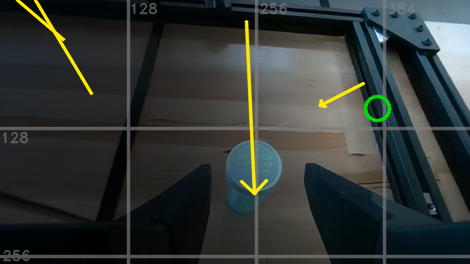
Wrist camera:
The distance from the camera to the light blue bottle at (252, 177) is 11.0 cm.
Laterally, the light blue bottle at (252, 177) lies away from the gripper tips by 0.5 cm to the left.
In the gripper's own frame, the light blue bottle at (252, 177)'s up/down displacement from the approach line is 0.2 cm down.
